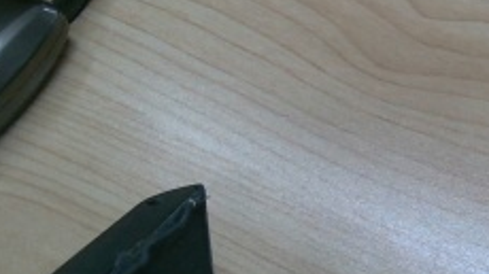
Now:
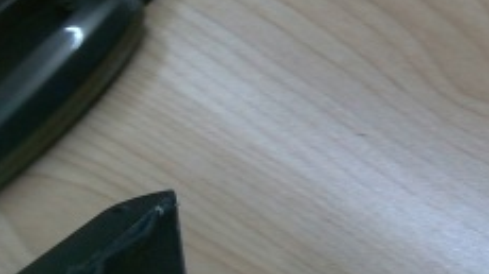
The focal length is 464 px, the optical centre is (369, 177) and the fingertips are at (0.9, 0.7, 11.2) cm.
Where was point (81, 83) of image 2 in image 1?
[0, 93]
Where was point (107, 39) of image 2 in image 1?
[26, 50]
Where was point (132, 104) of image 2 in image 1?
[58, 112]
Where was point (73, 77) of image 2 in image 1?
out of view
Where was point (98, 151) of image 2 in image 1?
[24, 159]
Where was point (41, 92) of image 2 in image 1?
out of view
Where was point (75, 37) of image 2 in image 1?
out of view
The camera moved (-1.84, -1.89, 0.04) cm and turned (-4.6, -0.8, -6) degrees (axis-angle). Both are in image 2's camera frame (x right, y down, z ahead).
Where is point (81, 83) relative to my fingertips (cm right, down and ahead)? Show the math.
Same point in image 1: (0, 93)
Lens distortion: small
Without the rotation = (0, 93) rotated by (4.6, 0.8, 6) degrees = (16, 17)
Shift in y = 17 - 83 = -66 px
Pixels from centre = 17 - 177 = -160 px
Depth = (focal length * move down - pixels from centre * move ahead) / shift = (464 * (-1.89) - (-160) * 0.04) / (-66) = (-876.96 - (-6.4)) / (-66) = -870.56 / (-66) = 13.2 cm
Right of the camera = (x - centre x) * depth / focal length = (81 - 369) * 13.2 / 464 = -8.2 cm
Down from the camera = (y - centre y) * depth / focal length = (83 - 177) * 13.2 / 464 = -2.7 cm
From the fingertips = (right, down, depth) - fingertips = (-8.2, -2.7, 13.2) - (0.9, 0.7, 11.2) = (-9.1, -3.4, 2.0) cm
Is that point where the fingertips would close? no
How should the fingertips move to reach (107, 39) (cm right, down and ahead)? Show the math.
Same point in image 1: (26, 50)
Lens distortion: small
Without the rotation = (26, 50) rotated by (4.6, 0.8, 6) degrees = (44, -25)
Shift in y = -25 - 39 = -64 px
Pixels from centre = -25 - 177 = -202 px
Depth = (focal length * move down - pixels from centre * move ahead) / shift = (464 * (-1.89) - (-202) * 0.04) / (-64) = (-876.96 - (-8.08)) / (-64) = -868.88 / (-64) = 13.6 cm
Right of the camera = (x - centre x) * depth / focal length = (107 - 369) * 13.6 / 464 = -7.7 cm
Down from the camera = (y - centre y) * depth / focal length = (39 - 177) * 13.6 / 464 = -4.0 cm
From the fingertips = (right, down, depth) - fingertips = (-7.7, -4.0, 13.6) - (0.9, 0.7, 11.2) = (-8.6, -4.7, 2.4) cm
Is that point where the fingertips would close? no
